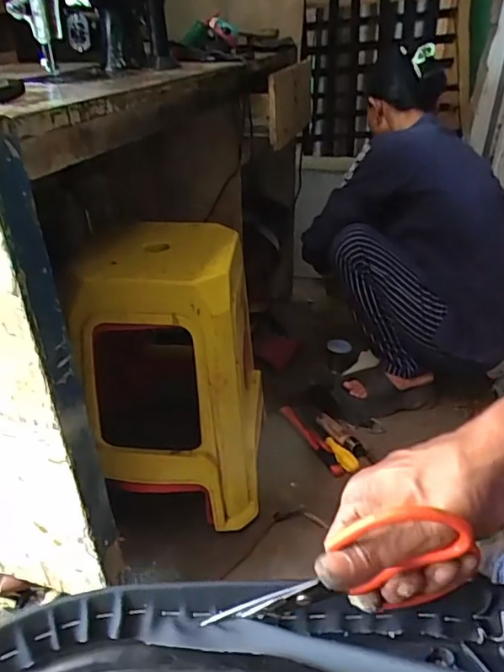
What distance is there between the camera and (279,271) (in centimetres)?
165.9

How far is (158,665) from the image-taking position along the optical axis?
33.8cm

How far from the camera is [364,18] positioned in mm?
1755

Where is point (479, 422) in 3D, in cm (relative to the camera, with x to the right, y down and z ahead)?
(13.8, 5.2, 32.9)

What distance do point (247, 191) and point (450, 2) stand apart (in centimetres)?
116.9

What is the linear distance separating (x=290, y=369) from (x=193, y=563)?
57.4 centimetres

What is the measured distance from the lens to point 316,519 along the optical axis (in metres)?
0.998

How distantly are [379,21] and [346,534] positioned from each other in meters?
1.719

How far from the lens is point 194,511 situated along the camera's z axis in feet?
3.159

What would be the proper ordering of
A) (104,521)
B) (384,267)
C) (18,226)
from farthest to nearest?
1. (384,267)
2. (104,521)
3. (18,226)

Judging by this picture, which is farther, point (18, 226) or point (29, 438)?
point (29, 438)

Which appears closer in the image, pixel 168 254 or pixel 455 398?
pixel 168 254

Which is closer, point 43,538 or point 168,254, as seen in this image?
point 43,538

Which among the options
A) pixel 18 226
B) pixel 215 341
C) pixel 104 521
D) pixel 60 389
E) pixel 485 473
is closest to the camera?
pixel 485 473

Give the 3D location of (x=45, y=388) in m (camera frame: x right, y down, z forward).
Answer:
(-0.226, 0.058, 0.585)

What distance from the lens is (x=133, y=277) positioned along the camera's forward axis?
0.783 metres

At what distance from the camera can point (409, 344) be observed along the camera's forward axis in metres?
1.221

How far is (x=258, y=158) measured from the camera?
4.152 ft

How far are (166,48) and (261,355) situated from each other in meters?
0.718

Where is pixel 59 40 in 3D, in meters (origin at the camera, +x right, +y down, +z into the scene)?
(-0.301, -0.460, 0.848)

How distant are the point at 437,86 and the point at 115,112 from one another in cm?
140.6

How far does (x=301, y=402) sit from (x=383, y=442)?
0.208m

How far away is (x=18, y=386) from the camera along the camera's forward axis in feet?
1.966
